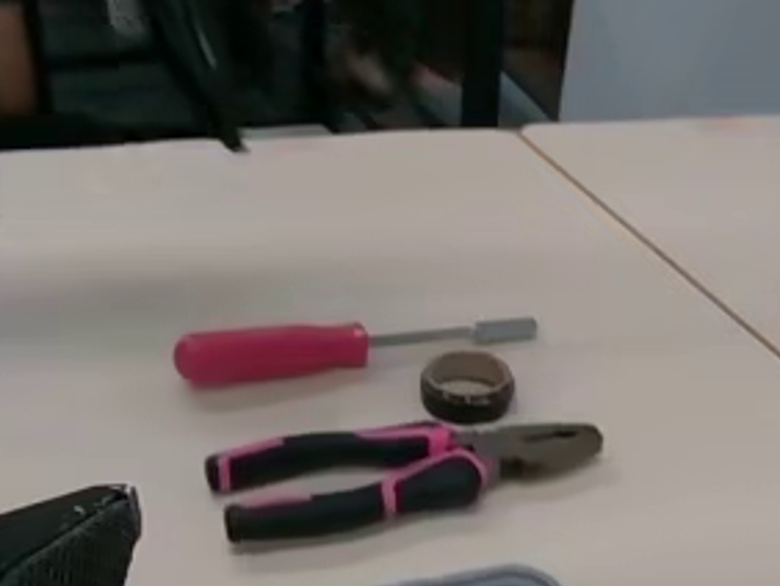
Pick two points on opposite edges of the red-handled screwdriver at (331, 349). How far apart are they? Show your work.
Real span ≈ 16.8 cm
Edge pixels: (175, 362), (536, 333)
Apparent span = √((536 - 175)² + (362 - 333)²) = 362 px
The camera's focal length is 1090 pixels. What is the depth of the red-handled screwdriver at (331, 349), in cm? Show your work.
Depth = focal length × real span / apparent span = 1090 × 16.8 / 362 = 50.6 cm
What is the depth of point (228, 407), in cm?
46.0
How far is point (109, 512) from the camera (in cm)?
9.6
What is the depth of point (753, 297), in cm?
56.7
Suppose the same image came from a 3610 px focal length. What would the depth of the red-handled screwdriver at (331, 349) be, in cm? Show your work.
Depth = focal length × real span / apparent span = 3610 × 16.8 / 362 = 167.5 cm
